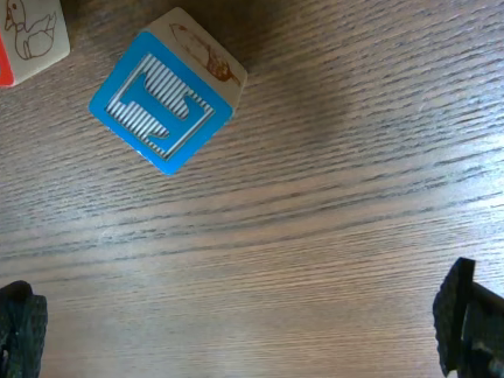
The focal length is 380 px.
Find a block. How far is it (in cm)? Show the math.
Location: (163, 103)
Endpoints: (126, 52), (217, 129)
Size in pixels = sqrt((217 - 126)^2 + (129 - 52)^2) = 119 px
Real size ≈ 2.9 cm
Distance from the camera = focal length * real size / size in pixels = 380 * 2.9 / 119 = 9.3 cm
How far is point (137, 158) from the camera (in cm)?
14.7
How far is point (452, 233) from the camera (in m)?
0.140
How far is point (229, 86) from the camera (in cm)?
9.9
